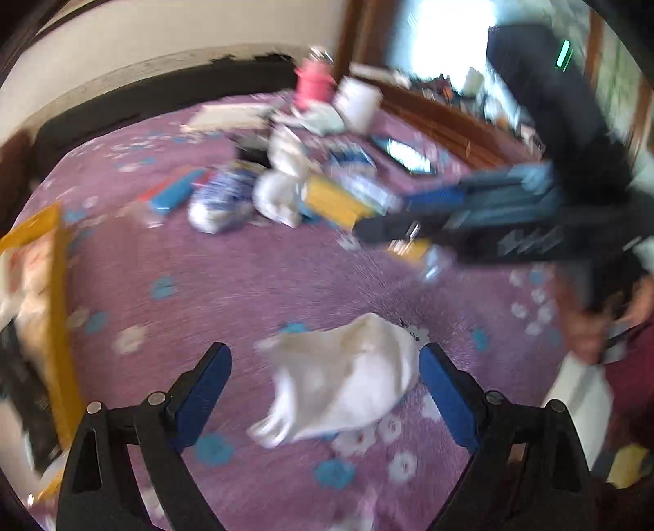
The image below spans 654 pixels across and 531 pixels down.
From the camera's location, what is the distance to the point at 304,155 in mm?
257

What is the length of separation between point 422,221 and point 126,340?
20.7cm

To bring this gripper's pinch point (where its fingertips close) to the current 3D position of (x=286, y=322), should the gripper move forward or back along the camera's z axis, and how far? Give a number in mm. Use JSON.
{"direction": "forward", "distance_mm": 44}

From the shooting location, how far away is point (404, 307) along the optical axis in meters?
0.199

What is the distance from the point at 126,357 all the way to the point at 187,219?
152mm

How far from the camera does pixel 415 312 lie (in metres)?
0.197

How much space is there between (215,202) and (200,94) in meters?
1.396

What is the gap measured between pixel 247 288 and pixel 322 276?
61mm

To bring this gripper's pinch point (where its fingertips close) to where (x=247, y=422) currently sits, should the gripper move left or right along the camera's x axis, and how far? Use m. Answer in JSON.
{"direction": "left", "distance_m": 0.046}

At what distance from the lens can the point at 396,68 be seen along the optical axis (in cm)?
115.0

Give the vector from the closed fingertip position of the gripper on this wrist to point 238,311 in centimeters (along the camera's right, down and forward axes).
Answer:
(-6.3, -0.8, 4.4)

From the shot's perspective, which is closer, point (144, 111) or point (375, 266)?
point (375, 266)

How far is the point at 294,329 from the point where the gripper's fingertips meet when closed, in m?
0.048

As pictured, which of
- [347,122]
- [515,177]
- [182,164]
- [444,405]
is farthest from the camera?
[347,122]

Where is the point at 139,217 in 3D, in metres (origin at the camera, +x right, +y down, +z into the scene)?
(-0.210, -0.064, 0.221)

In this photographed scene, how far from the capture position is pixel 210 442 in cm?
11.1

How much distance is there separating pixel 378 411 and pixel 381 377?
0.022 meters

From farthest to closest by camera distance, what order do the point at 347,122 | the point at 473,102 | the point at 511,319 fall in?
the point at 473,102 → the point at 347,122 → the point at 511,319

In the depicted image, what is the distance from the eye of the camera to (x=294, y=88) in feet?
4.220

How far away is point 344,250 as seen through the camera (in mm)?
232

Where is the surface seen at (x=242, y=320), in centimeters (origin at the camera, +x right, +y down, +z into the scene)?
(-5.9, 3.2, 17.0)

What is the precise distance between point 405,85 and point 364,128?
33.21 inches

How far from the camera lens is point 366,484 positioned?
108mm

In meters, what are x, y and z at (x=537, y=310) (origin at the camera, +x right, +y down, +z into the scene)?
(0.258, 0.044, 0.223)

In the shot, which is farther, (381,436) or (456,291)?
(456,291)

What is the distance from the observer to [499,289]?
0.234 m

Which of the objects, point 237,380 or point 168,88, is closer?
point 237,380
